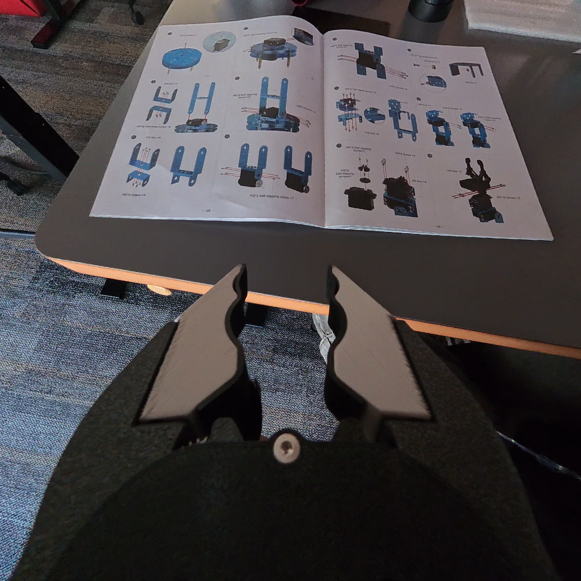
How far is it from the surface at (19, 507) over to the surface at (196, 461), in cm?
About 124.1 cm.
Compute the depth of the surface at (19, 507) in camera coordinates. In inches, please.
About 29.4 in.
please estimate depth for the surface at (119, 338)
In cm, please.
About 91.5 cm.
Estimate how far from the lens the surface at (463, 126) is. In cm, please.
About 26.8 cm.
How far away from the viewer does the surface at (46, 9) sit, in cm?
About 154.6 cm.
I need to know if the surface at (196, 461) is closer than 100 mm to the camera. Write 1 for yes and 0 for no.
1
